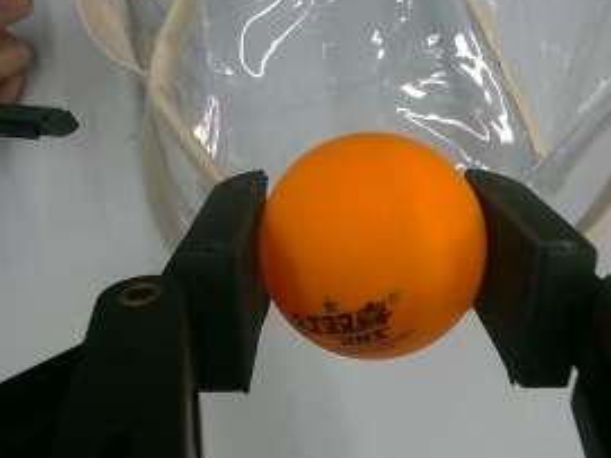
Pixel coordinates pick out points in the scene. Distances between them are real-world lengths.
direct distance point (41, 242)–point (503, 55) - 338 millimetres
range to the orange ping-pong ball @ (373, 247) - 83 millimetres
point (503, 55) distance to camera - 320 millimetres
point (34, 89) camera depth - 365 millimetres
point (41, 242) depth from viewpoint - 341 millimetres
